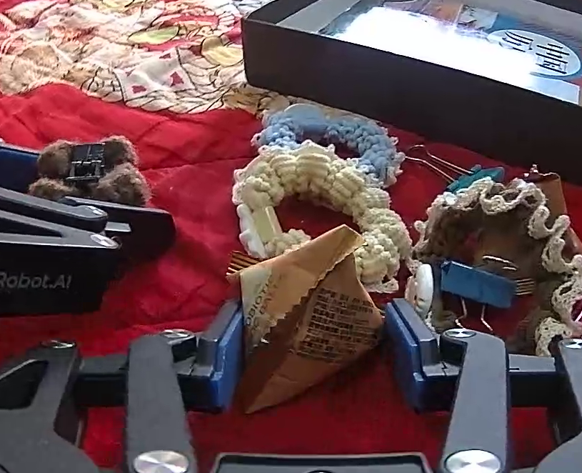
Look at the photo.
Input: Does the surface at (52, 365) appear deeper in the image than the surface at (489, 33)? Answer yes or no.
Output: No
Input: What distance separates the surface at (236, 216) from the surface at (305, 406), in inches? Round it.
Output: Just about 4 inches.
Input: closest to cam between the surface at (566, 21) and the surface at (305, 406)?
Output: Should be the surface at (305, 406).
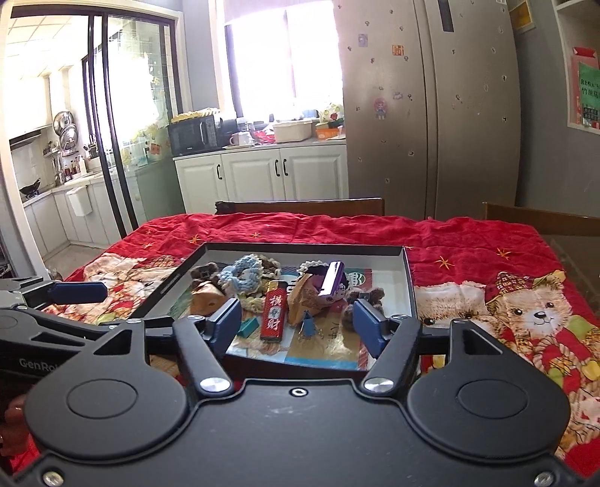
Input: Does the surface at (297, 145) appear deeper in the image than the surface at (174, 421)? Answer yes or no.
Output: Yes
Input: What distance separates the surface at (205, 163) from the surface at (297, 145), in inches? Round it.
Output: Just about 29 inches.
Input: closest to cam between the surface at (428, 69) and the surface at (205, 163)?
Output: Should be the surface at (428, 69).
